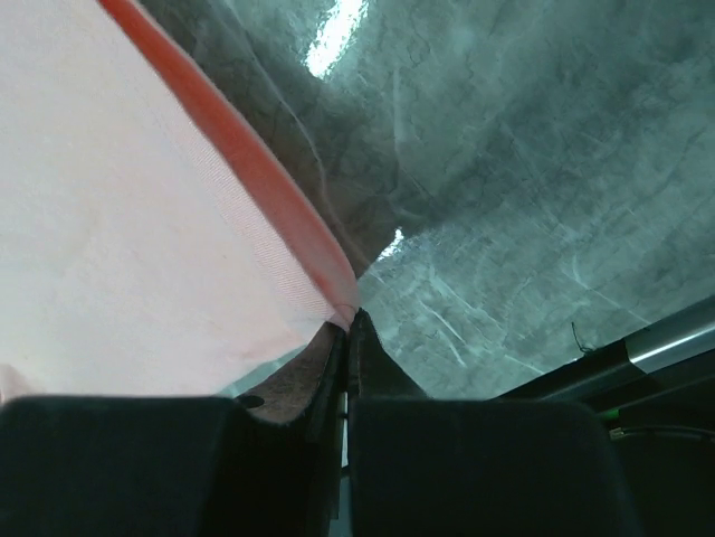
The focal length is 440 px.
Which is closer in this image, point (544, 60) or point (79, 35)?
point (544, 60)

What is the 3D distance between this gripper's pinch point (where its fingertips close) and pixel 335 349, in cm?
4.3

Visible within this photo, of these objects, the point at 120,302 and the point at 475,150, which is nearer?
the point at 475,150

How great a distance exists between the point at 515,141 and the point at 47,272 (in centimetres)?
24.6

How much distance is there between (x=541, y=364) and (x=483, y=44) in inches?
4.95

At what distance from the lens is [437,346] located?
191 millimetres

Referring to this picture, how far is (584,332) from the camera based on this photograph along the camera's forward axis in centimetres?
16.3

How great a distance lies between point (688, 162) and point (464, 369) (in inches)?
4.60

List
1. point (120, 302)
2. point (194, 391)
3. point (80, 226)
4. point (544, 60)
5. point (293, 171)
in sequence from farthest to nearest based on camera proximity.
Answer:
point (194, 391), point (120, 302), point (80, 226), point (293, 171), point (544, 60)

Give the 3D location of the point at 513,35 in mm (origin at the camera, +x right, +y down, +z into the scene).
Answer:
(37, -58, 109)

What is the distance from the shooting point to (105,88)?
146 millimetres

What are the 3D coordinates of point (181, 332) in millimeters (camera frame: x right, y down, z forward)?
(-99, 35, 235)

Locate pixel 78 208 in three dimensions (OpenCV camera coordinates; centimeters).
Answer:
(-12.6, -2.5, 19.1)

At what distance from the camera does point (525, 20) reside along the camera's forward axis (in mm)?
106

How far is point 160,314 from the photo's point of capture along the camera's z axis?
0.229 meters

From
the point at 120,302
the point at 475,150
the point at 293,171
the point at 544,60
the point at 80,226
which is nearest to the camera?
the point at 544,60

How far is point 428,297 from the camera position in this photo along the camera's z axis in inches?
6.85

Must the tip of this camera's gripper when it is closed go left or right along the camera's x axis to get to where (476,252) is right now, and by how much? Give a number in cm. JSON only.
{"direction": "right", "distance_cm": 4.4}

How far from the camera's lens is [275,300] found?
0.183m

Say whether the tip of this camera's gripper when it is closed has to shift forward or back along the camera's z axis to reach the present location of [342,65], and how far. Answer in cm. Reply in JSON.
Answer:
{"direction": "back", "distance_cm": 2.3}

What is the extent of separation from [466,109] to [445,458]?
112 mm

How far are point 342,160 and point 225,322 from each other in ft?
0.361

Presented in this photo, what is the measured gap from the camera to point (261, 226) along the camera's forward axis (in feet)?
0.524

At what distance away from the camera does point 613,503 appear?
0.096 ft

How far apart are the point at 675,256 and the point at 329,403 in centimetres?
12.0

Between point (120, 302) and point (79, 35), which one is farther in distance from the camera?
point (120, 302)

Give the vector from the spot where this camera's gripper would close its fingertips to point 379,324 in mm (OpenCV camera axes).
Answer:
(11, 7, 44)
